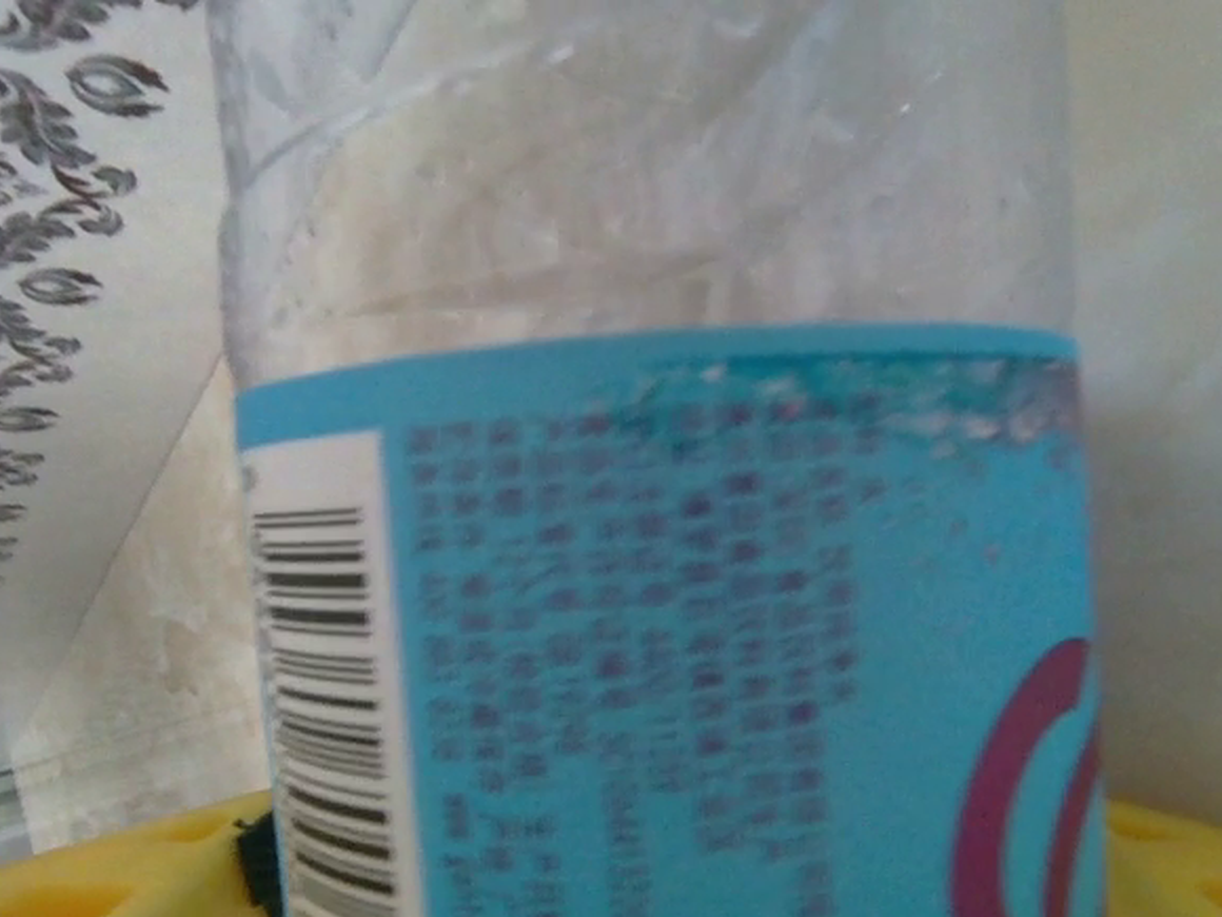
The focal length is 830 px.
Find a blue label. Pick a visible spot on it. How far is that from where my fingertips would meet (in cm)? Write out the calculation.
Where the fingertips would meet: pixel (665, 828), depth ≈ 9.3 cm
Blue label: pixel (740, 591), depth ≈ 5.2 cm
Forward = object depth − fingertip depth = 5.2 − 9.3 = -4.1 cm
Right of the fingertips ≈ 0.4 cm
Down from the fingertips ≈ -3.1 cm
Straight-line distance = √(forward² + right² + down²) = √((-4.1)² + 0.4² + (-3.1)²) = 5.2 cm
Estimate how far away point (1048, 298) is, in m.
0.08
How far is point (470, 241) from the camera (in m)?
0.06
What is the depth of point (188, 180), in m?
0.17
